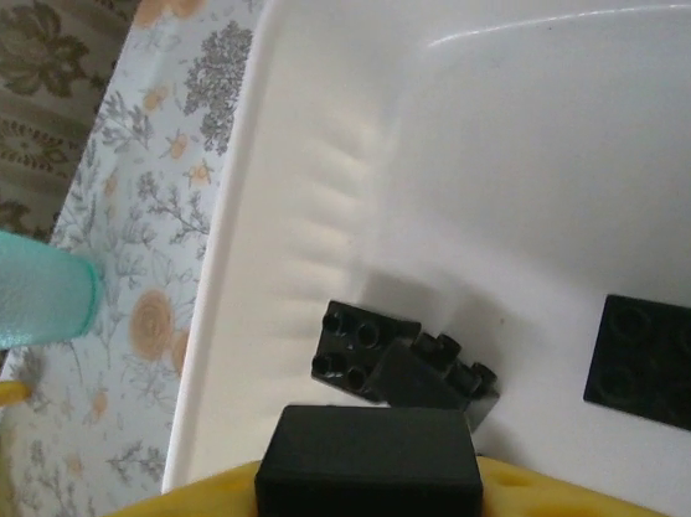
Taken left-right from the claw, the white tray at 274,248 is located 0.033 m left.
The camera is separated from the white tray at 274,248 by 0.176 m.
Distance from the fingertips to the square black brick at 367,496: 0.024 m.
